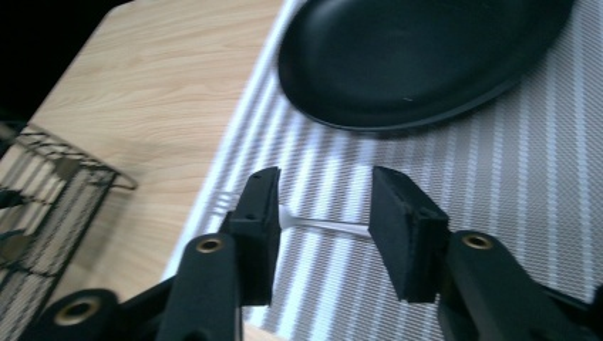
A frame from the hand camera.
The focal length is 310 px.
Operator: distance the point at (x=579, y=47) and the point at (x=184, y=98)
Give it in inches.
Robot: 13.9
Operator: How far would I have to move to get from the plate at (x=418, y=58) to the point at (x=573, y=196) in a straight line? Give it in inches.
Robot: 5.1
